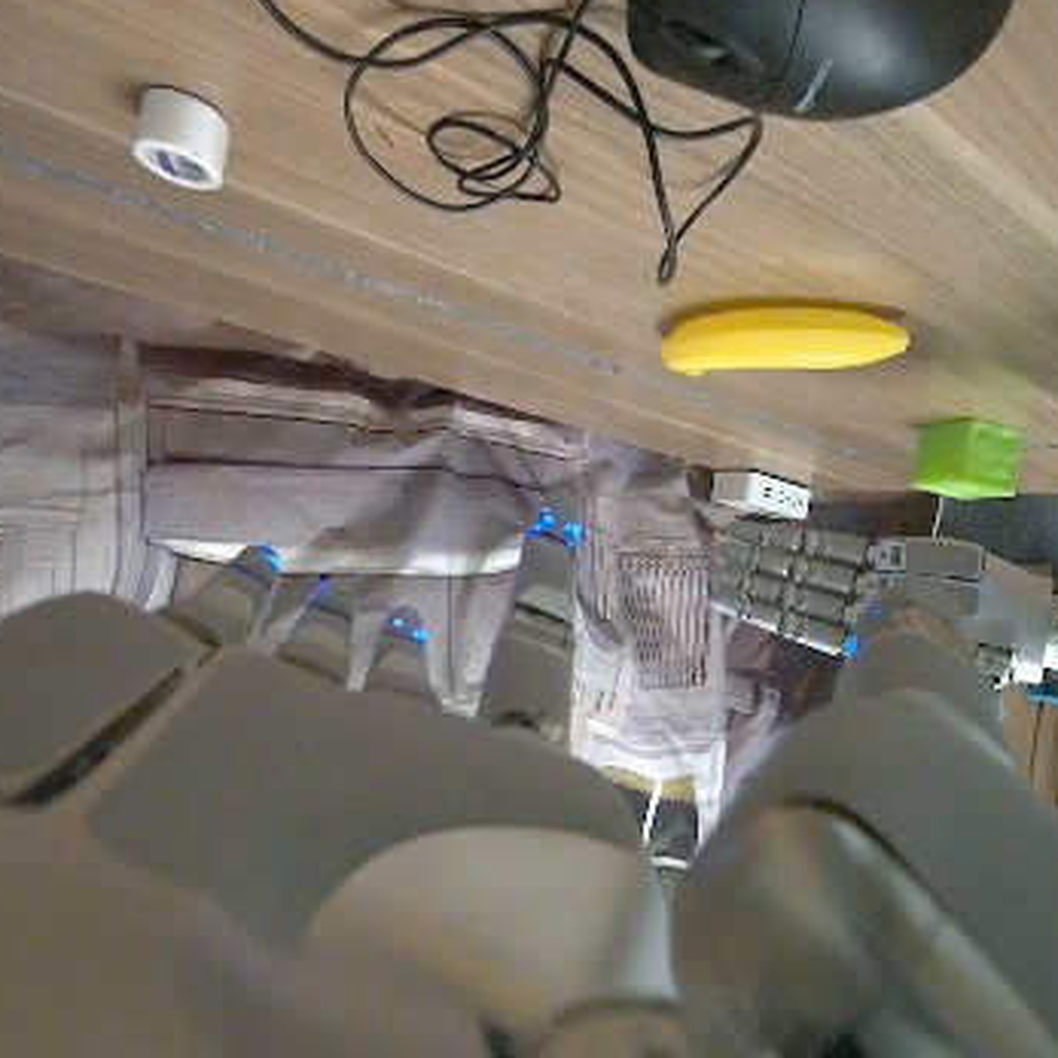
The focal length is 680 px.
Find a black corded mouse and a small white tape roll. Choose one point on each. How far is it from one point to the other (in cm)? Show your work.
Black corded mouse: pixel (818, 32), depth ≈ 18.8 cm
Small white tape roll: pixel (187, 132), depth ≈ 32.1 cm
Offset in the image plane ≈ 23.7 cm
Depth offset = 32.1 - 18.8 = 13.3 cm
Straight-line distance = √(offset in the image plane² + depth offset²) = √(23.7² + 13.3²) = 27.2 cm
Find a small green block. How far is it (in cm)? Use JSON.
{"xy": [977, 455], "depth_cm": 59.2}
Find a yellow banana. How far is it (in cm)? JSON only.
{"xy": [788, 336], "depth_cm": 42.2}
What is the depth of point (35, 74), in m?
0.33
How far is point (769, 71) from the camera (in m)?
0.20
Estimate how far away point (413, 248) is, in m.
0.45
